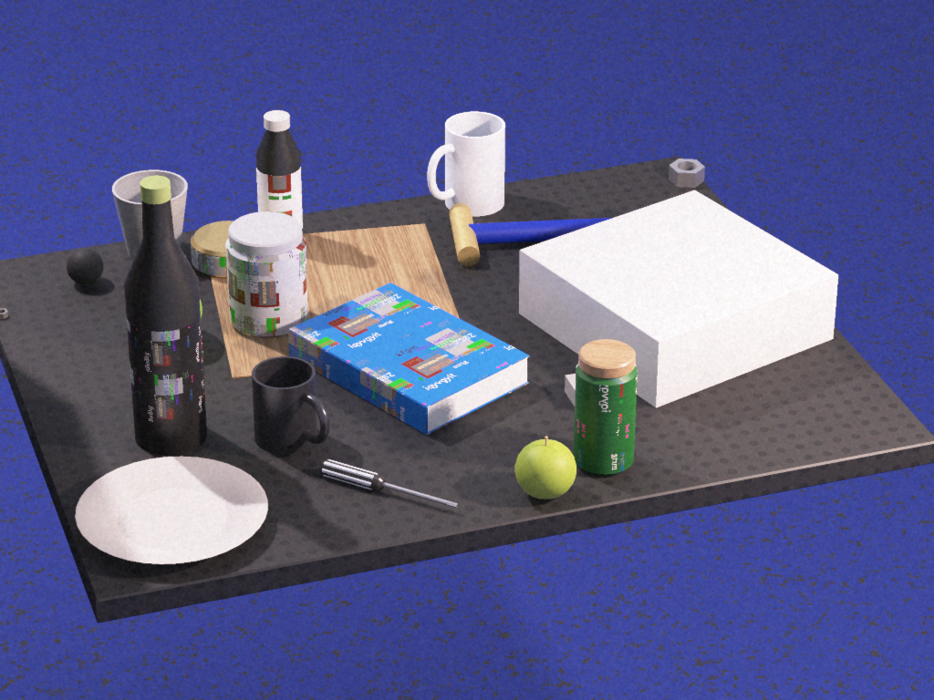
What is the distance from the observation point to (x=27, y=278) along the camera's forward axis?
3155 mm

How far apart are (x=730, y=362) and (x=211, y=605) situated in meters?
1.118

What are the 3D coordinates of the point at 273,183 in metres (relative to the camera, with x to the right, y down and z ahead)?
(-0.227, -0.195, 3.172)

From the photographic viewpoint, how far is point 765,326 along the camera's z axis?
9.714 feet

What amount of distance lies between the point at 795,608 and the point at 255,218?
3.789ft

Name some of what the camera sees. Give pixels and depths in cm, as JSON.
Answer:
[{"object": "jar", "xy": [266, 274], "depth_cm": 298.6}, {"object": "plate", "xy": [171, 509], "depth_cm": 273.5}]

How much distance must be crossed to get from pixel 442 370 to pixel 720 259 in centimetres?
35.3

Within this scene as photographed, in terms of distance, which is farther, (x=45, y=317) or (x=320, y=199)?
(x=320, y=199)

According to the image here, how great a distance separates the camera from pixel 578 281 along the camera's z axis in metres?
2.981

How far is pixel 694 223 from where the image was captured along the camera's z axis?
3098mm

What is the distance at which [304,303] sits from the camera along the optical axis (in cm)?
303.7

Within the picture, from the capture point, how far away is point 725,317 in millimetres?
2915

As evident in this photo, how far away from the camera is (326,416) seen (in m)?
2.790

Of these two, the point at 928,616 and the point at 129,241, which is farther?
the point at 928,616

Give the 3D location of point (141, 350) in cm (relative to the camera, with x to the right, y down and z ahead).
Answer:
(-33.3, 0.0, 277.1)

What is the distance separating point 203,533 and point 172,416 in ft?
0.531

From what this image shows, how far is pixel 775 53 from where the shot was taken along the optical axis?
5.401 metres
